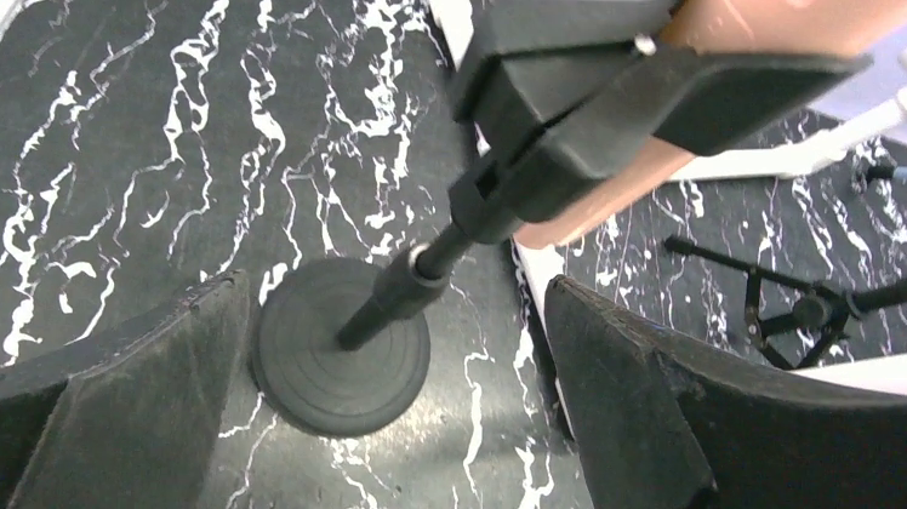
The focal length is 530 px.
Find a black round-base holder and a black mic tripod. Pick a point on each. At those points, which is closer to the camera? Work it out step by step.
Black round-base holder: pixel (338, 393), depth ≈ 30.5 cm
Black mic tripod: pixel (828, 306), depth ≈ 35.8 cm
Comparison: 30.5 < 35.8
Closer: black round-base holder
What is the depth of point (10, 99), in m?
0.322
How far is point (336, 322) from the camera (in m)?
0.324
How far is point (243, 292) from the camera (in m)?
0.146
